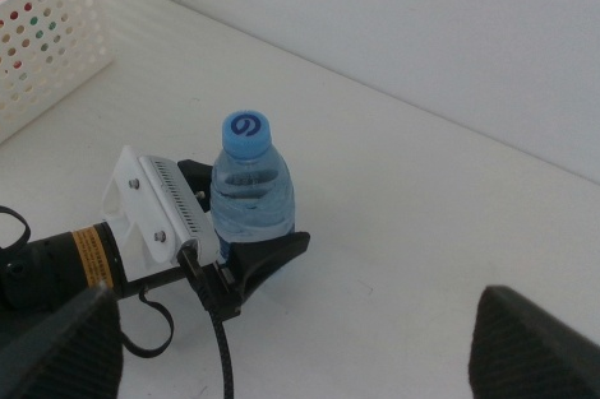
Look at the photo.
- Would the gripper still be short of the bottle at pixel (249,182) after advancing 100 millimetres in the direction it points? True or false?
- true
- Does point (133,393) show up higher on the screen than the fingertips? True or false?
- false
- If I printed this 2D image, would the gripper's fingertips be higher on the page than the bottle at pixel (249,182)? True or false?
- false
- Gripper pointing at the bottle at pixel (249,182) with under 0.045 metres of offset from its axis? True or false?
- false
